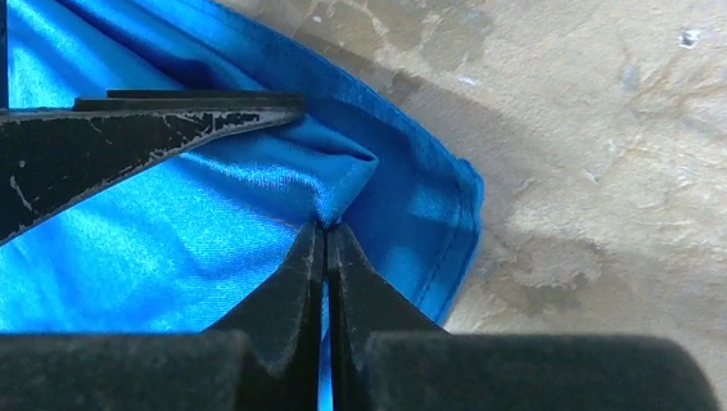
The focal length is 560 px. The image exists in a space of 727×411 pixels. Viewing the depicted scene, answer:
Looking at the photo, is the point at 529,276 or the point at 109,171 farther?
the point at 529,276

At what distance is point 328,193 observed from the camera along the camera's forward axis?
14.9 cm

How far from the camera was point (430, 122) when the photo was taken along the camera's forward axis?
5.95 inches

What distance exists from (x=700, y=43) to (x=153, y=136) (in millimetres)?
118

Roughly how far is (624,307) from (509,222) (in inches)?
1.29

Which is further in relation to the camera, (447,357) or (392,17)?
(392,17)

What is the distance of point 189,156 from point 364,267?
0.280ft

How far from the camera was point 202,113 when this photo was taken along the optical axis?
129 mm

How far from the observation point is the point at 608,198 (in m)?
0.13

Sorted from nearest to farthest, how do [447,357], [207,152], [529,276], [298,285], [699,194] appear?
[447,357] < [298,285] < [699,194] < [529,276] < [207,152]

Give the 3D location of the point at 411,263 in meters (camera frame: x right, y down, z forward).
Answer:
(0.013, 0.016, 0.156)

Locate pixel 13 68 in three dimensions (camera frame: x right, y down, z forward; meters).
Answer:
(-0.137, -0.053, 0.206)

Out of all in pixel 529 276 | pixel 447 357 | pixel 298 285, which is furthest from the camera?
pixel 529 276

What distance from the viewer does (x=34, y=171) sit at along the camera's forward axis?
0.09 meters

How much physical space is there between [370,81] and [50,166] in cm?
9.1

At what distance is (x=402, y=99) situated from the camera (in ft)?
0.51

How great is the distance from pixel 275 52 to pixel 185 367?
14.6 centimetres

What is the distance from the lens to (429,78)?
0.15 m

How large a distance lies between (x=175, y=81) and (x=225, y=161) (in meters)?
0.04

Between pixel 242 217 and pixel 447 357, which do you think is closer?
pixel 447 357

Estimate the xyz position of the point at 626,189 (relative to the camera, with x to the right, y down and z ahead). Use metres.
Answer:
(0.060, -0.004, 0.132)

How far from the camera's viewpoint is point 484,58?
142mm

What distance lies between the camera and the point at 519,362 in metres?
0.03
